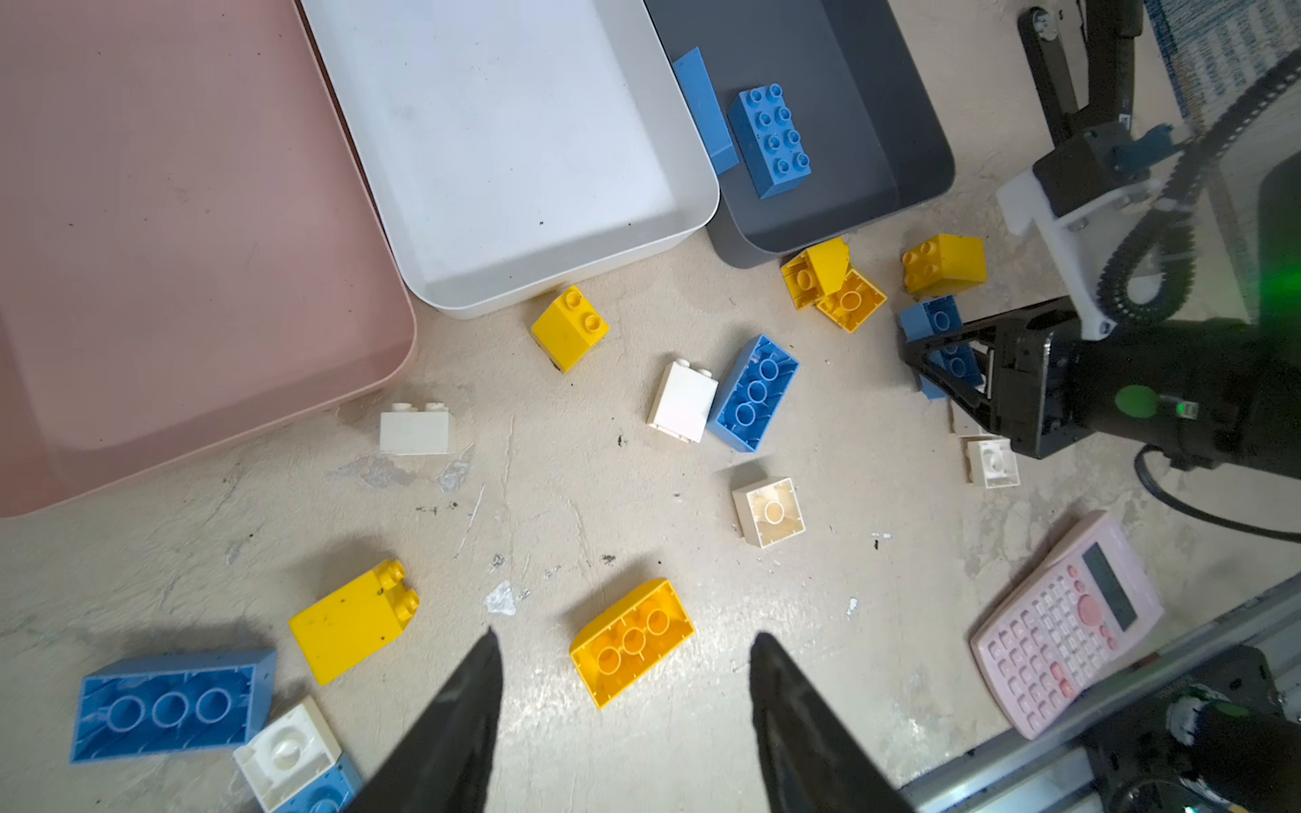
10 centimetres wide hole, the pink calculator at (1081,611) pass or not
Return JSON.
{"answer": true}
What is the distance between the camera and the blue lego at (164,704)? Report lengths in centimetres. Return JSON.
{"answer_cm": 20.1}
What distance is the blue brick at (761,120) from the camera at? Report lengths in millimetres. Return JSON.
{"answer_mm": 303}
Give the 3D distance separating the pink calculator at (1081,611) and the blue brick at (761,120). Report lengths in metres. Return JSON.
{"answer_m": 0.396}
